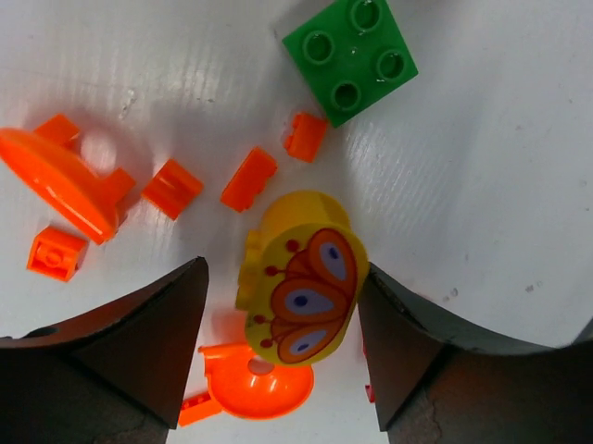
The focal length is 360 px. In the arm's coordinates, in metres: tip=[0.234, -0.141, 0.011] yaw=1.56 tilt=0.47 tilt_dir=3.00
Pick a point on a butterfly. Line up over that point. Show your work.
Butterfly: at (311, 301)
Where the gripper would land: (280, 267)
Gap right in the picture ≈ 0.010 m
Gap up in the picture ≈ 0.000 m
Picture right, in the arm's axes = (cos(yaw), sin(yaw)) = (cos(1.56), sin(1.56)) = (0.011, 1.000)
Picture up, in the arm's axes = (-sin(yaw), cos(yaw)) = (-1.000, 0.011)
Move = gap right · picture right + gap up · picture up = 0.010 · (0.011, 1.000) + 0.000 · (-1.000, 0.011) = (0.000, 0.010) m
Target = tip + move = (0.234, -0.141) + (0.000, 0.010) = (0.234, -0.131) m
Distance to move = √(0.000² + 0.010²) = 0.010 m
Already lined up (within 0.02 m)? 0.010 < 0.02, so yes
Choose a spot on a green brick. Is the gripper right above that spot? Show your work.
Green brick: at (350, 55)
Where the gripper would land: (280, 267)
Gap right in the picture ≈ 0.021 m
Gap up in the picture ≈ 0.079 m
Picture right, in the arm's axes = (cos(yaw), sin(yaw)) = (cos(1.56), sin(1.56)) = (0.011, 1.000)
Picture up, in the arm's axes = (-sin(yaw), cos(yaw)) = (-1.000, 0.011)
Move = gap right · picture right + gap up · picture up = 0.021 · (0.011, 1.000) + 0.079 · (-1.000, 0.011) = (-0.079, 0.022) m
Target = tip + move = (0.234, -0.141) + (-0.079, 0.022) = (0.155, -0.119) m
Distance to move = √((-0.079)² + 0.022²) = 0.082 m
Lined up (within 0.02 m)? 0.082 ≥ 0.02, so no
